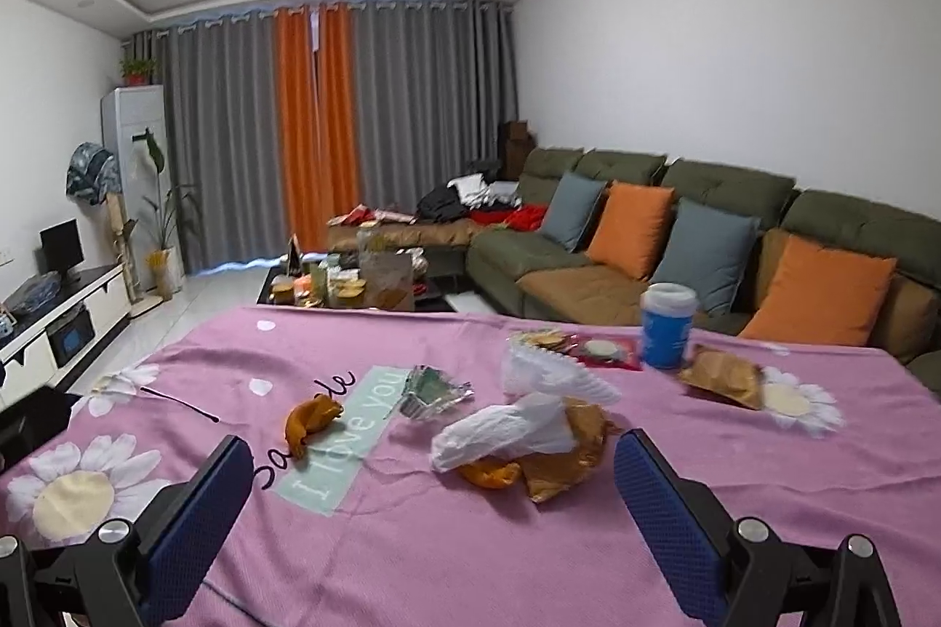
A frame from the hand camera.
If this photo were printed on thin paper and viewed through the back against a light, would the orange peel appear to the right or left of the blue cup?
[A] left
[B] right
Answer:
B
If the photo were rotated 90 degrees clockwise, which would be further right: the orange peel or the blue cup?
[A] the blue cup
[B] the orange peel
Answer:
A
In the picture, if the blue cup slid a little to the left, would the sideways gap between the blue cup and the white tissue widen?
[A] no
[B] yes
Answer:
A
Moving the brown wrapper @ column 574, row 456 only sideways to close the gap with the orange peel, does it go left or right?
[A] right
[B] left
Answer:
B
